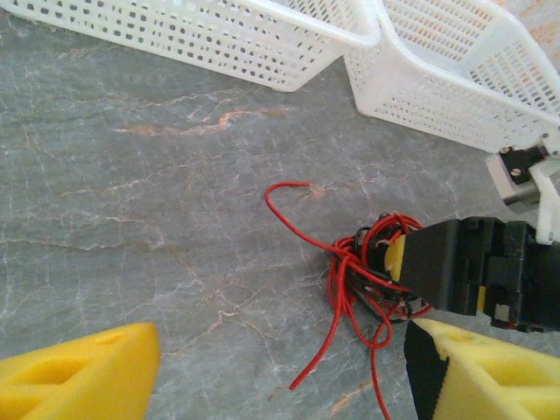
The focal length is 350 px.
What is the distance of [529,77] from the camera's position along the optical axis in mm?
521

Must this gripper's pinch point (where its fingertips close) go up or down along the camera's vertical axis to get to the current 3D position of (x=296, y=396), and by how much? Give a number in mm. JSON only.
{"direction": "down", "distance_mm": 93}

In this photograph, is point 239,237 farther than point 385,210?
No

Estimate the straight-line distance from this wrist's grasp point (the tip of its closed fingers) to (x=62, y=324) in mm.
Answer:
166

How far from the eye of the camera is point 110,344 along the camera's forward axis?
77 millimetres

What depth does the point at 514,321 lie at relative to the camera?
0.641 feet

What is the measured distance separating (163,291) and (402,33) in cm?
54.4

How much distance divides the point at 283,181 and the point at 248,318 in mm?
131

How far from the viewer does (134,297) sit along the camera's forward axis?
0.222 meters

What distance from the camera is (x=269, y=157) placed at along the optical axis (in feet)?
1.078

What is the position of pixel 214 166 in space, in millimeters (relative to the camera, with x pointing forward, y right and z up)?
(297, -53, 38)

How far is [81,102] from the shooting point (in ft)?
0.890

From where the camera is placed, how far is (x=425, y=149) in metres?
0.454

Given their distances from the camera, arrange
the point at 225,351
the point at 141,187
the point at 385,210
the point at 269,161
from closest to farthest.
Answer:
the point at 225,351 → the point at 141,187 → the point at 269,161 → the point at 385,210

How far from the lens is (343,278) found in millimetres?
285

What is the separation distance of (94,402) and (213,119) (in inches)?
11.20

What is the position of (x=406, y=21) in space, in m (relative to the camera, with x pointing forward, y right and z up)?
(0.536, 0.205, 0.298)

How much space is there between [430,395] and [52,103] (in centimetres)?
30.2

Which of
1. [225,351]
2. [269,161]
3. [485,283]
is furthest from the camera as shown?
[269,161]

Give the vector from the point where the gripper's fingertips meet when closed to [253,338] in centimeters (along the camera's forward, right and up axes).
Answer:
(14.8, -1.7, -5.5)

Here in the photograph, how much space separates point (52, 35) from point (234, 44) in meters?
0.153

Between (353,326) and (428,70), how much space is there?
244 mm

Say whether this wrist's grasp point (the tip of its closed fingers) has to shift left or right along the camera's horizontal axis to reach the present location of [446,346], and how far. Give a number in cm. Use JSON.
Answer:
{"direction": "right", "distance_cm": 3.5}

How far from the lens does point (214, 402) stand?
8.36 inches

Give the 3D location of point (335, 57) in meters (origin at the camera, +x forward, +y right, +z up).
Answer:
(0.318, 0.056, 0.143)

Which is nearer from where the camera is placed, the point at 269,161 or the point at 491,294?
the point at 491,294

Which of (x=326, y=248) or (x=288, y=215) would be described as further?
(x=288, y=215)
